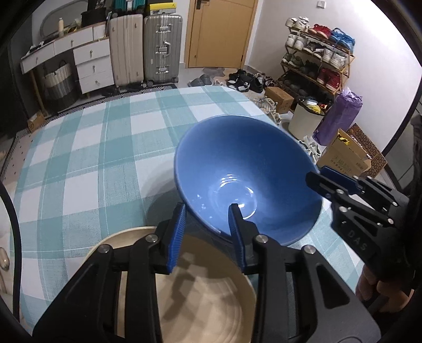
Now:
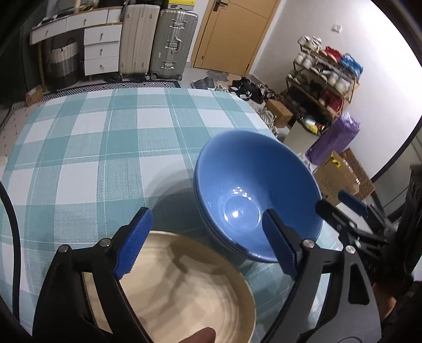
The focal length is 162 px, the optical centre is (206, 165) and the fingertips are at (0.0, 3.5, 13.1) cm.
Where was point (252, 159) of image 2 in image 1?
[237, 144]
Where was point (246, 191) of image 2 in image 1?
[240, 177]
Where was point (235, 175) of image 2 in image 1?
[222, 162]
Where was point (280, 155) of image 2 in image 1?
[265, 136]
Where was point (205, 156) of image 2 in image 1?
[183, 148]
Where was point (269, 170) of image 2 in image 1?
[257, 153]
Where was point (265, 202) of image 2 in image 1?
[265, 185]
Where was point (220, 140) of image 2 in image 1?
[199, 128]
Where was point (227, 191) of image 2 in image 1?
[217, 180]
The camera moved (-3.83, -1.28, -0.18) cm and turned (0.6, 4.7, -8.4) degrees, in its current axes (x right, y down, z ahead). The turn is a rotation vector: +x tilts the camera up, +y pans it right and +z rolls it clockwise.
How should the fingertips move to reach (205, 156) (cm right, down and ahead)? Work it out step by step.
Match in image 1: (183, 148)
Lens distortion: small
Without the rotation = (183, 148) rotated by (-0.6, -4.7, 8.4) degrees = (172, 145)
Parallax in x = 172 - 205 = -33 px
Pixels from centre = 172 - 206 = -34 px
Depth = (focal length * move right - pixels from centre * move ahead) / parallax = (162 * (-3.83) - (-34) * (-0.18)) / (-33) = (-620.46 - 6.12) / (-33) = -626.58 / (-33) = 19.0 cm
Right of the camera = (x - centre x) * depth / focal length = (205 - 206) * 19.0 / 162 = -0.1 cm
Down from the camera = (y - centre y) * depth / focal length = (156 - 165) * 19.0 / 162 = -1.1 cm
Offset = (right, down, depth) - fingertips = (-0.1, -1.1, 19.0) - (0.0, 3.5, 13.1) = (-0.1, -4.6, 5.9) cm
Between the fingers? no
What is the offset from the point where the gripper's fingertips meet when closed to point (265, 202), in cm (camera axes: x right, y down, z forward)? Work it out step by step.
Match in image 1: (265, 185)
Lens distortion: too large to triangulate
Depth by eye ≈ 25.6 cm
Right of the camera ≈ 10.1 cm
Down from the camera ≈ 6.3 cm
Offset = (right, down, depth) - fingertips = (10.1, 6.3, 25.6) - (0.0, 3.5, 13.1) = (10.1, 2.8, 12.5) cm
Between the fingers? no
